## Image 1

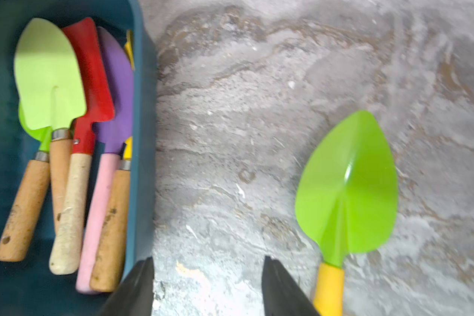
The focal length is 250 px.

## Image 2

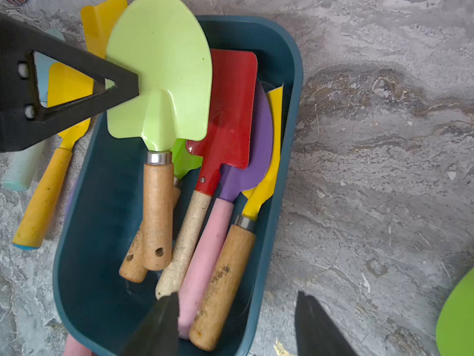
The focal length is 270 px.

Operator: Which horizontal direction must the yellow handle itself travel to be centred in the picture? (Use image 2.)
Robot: right
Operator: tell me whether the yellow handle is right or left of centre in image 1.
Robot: right
